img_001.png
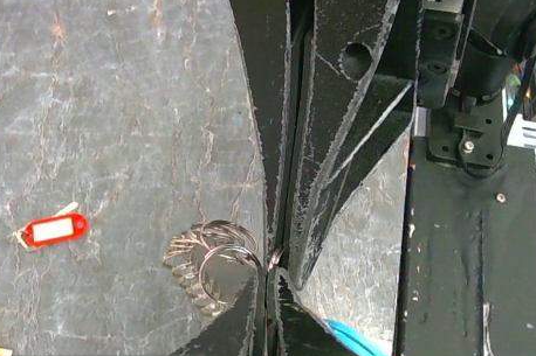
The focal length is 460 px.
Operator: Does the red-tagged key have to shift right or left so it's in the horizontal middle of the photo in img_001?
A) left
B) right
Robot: B)
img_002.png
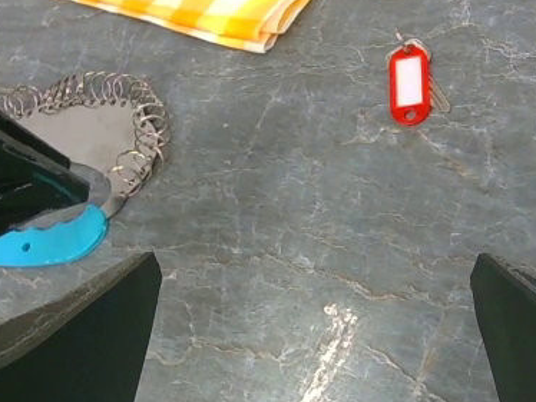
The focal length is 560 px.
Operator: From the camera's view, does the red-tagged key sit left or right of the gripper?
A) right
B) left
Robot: A)
